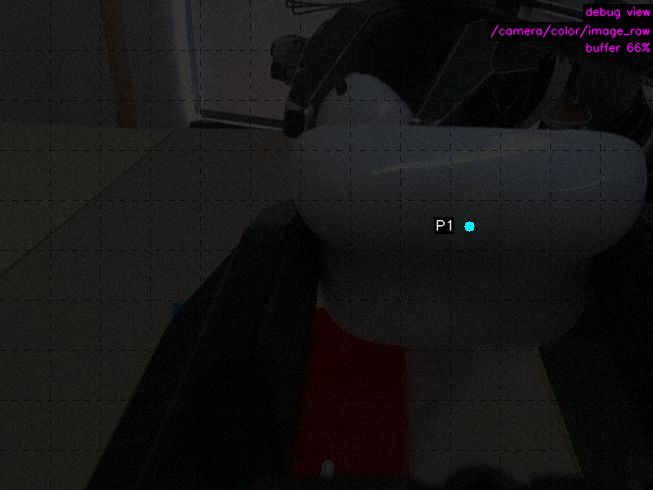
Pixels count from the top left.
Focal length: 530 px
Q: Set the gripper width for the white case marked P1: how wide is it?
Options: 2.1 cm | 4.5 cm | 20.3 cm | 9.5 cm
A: 4.5 cm
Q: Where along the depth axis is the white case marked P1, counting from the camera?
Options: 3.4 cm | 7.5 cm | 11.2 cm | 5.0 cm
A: 7.5 cm
